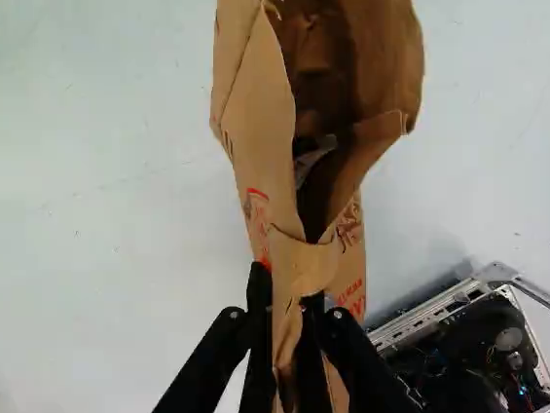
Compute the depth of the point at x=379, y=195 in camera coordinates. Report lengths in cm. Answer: 50 centimeters
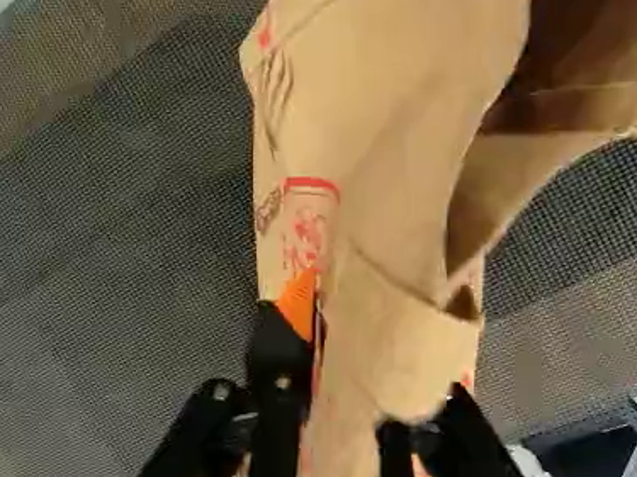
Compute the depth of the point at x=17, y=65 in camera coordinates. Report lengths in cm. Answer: 42 centimeters
